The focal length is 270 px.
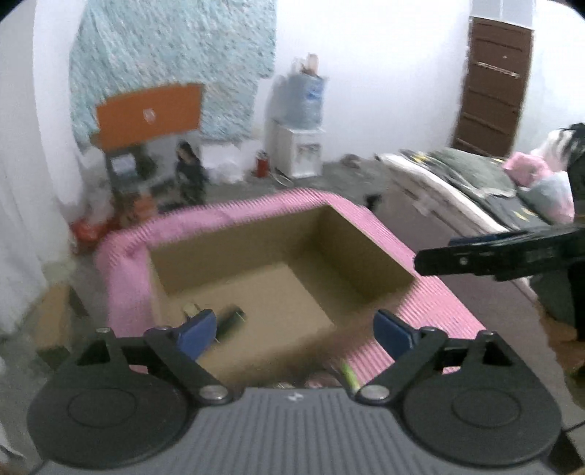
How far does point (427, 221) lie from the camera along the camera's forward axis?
76.6cm

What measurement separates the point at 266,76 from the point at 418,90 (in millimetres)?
1501

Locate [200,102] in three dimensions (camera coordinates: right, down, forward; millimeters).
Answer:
(-390, -606, 973)

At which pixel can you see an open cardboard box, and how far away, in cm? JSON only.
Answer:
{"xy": [366, 256], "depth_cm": 39.6}

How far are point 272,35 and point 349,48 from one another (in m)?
0.621

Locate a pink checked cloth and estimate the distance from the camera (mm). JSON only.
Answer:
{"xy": [439, 303], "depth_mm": 445}

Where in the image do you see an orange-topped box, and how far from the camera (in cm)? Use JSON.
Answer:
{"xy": [146, 113], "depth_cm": 87.6}

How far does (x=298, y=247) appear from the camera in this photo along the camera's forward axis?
1.628ft

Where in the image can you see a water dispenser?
(300, 146)

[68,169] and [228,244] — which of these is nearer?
[228,244]

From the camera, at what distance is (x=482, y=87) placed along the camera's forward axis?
6.672 feet

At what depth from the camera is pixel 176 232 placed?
535mm

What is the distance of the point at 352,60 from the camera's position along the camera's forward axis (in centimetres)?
171.1

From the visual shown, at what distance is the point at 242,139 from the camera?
1.802 m

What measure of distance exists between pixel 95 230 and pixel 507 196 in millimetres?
1873

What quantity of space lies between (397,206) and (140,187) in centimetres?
105.3

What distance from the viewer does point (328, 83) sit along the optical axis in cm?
177.5

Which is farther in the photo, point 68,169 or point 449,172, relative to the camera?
point 68,169

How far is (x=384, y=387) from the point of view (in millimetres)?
61

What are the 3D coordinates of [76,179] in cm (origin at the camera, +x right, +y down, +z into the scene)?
(-132.8, -41.9, 123.1)

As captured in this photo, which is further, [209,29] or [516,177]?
[209,29]
